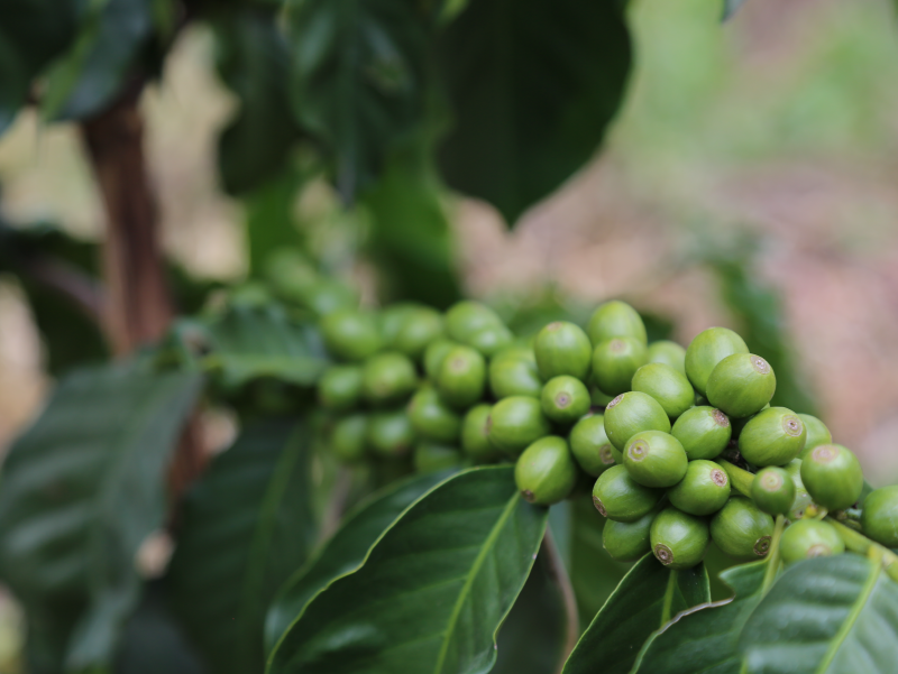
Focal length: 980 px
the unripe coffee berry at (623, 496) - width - 1.4 cm.
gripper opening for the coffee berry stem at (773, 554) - 0.2 cm.
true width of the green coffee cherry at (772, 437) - 1.2 cm.
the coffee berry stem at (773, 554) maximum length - 1.6 cm.
